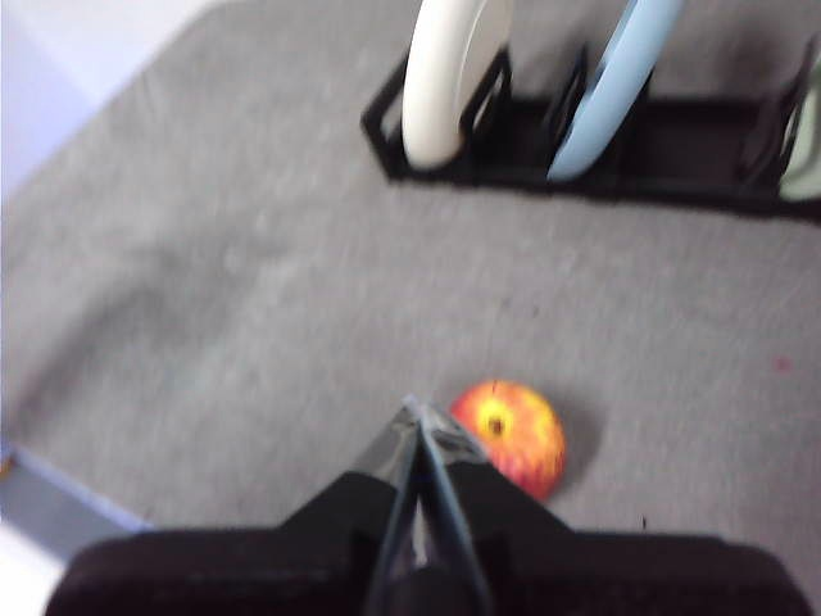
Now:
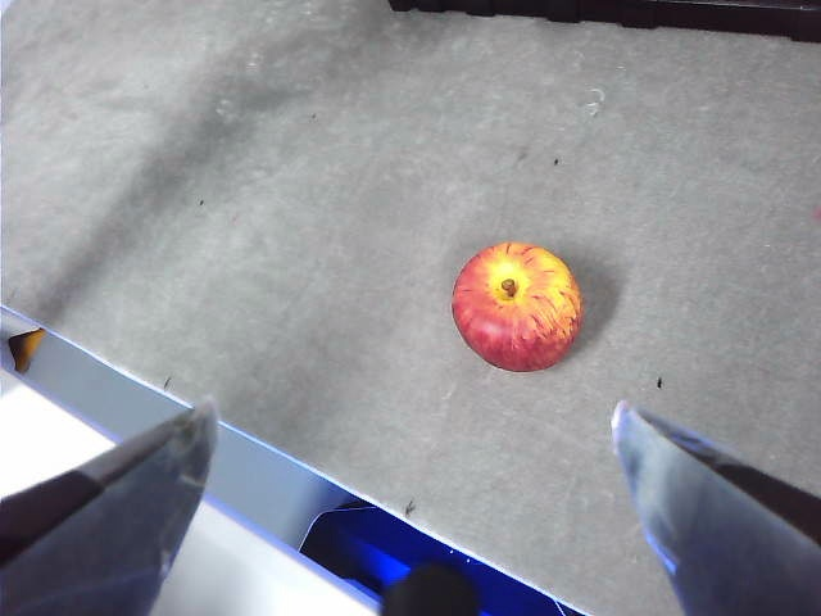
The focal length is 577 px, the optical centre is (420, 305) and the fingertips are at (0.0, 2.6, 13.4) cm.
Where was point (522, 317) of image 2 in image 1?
[509, 453]
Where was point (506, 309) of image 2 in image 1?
[493, 446]
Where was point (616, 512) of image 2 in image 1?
out of view
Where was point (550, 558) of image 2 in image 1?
out of view
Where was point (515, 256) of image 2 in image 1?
[501, 395]
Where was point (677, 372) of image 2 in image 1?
[660, 513]
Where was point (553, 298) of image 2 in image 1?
[538, 437]
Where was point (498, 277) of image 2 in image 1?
[485, 415]
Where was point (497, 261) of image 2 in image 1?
[484, 400]
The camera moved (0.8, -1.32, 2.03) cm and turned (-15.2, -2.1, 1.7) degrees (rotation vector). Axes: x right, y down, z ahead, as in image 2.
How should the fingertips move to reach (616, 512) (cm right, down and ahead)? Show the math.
In image 1: out of view, so can't triangulate
Depth: about 31.2 cm
Right of the camera = (x - centre x) * depth / focal length = (616 - 420) * 31.2 / 577 = 10.6 cm
Down from the camera = (y - centre y) * depth / focal length = (512 - 305) * 31.2 / 577 = 11.2 cm
From the fingertips = (right, down, depth) - fingertips = (10.6, 11.2, 31.2) - (0.0, 2.6, 13.4) = (10.6, 8.6, 17.8) cm
Between the fingers? no
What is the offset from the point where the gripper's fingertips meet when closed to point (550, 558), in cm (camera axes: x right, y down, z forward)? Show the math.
In image 1: out of view, so can't triangulate
Depth: about 31.5 cm
Right of the camera = (x - centre x) * depth / focal length = (550 - 420) * 31.5 / 577 = 7.1 cm
Down from the camera = (y - centre y) * depth / focal length = (558 - 305) * 31.5 / 577 = 13.8 cm
From the fingertips = (right, down, depth) - fingertips = (7.1, 13.8, 31.5) - (0.0, 2.6, 13.4) = (7.1, 11.2, 18.1) cm
Between the fingers? no
